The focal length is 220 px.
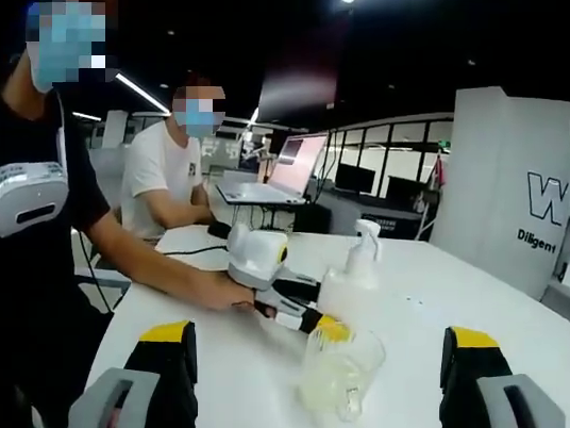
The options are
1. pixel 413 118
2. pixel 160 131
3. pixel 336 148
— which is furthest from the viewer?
pixel 336 148

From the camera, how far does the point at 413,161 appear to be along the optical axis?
3.31 metres

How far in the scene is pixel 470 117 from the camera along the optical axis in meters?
1.81

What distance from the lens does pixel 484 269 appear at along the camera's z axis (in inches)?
65.42

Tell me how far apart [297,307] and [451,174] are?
2764mm

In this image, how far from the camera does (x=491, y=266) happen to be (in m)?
1.58

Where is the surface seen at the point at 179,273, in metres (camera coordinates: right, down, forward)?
(-0.164, 0.087, 0.307)

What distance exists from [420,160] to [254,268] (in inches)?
149.56

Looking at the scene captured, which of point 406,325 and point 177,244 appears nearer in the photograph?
point 406,325

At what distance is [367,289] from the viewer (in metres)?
0.24

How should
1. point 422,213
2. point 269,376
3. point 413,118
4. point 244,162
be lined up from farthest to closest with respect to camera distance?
point 244,162
point 413,118
point 422,213
point 269,376

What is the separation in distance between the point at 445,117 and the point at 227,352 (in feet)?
12.12

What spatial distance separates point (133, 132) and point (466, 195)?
23.168 feet

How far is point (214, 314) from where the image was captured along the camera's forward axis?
12.22 inches

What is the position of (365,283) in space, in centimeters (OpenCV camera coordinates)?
(9.4, 8.2, 24.3)

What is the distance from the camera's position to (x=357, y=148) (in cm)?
460.0

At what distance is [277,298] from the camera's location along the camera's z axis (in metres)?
0.27

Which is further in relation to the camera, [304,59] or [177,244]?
[304,59]

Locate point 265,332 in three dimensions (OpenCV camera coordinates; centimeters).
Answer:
(-3.2, 17.0, 29.1)

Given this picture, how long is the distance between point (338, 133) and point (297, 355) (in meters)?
5.54

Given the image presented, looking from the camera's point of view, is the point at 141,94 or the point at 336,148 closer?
the point at 141,94

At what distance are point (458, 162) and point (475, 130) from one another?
0.48 metres

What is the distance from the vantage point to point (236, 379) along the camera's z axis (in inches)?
7.78
